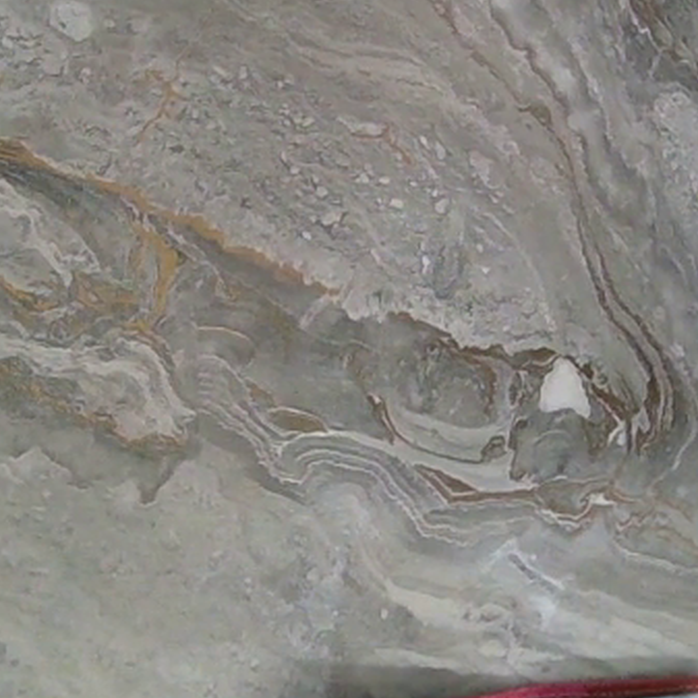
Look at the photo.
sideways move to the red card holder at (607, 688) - Right 2.9 in
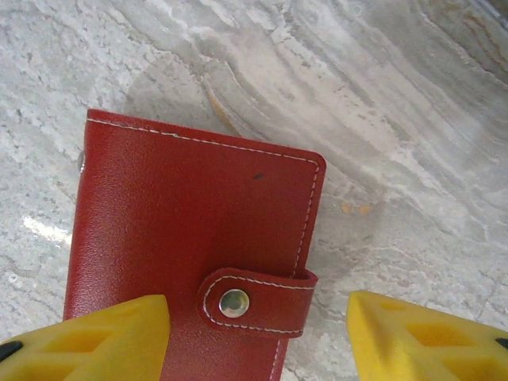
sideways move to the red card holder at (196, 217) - Left 0.8 in
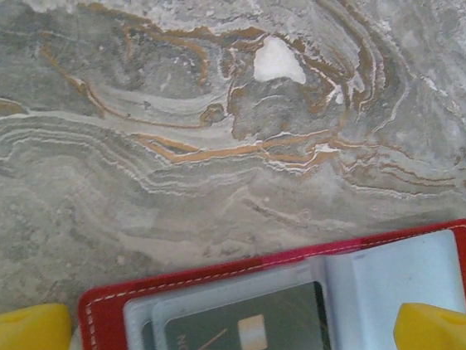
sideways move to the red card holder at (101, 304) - Left 1.5 in
